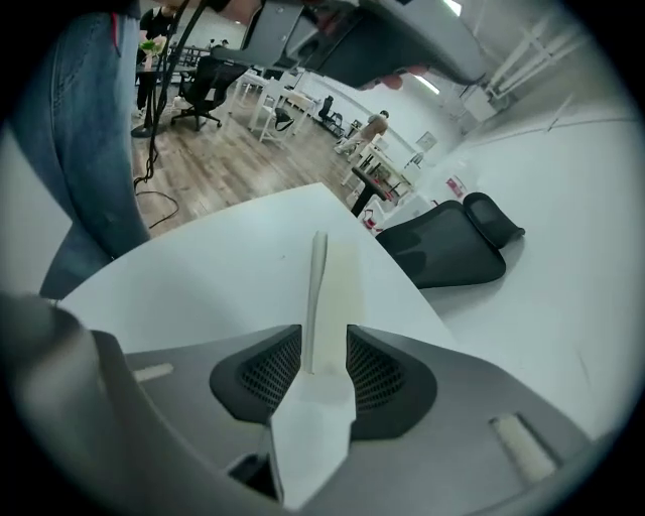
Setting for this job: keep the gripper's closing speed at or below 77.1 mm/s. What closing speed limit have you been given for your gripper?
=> The closing speed limit is 77.1 mm/s.
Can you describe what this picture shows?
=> A wrist-level view shows a gripper at a white table in an office-like room, with a person in jeans standing nearby and chairs and desks in the background.
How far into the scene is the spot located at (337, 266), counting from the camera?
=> 21.0 centimeters.
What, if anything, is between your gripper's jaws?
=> A thin, pale cream or white object is between the jaws.
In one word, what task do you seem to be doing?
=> Grasping
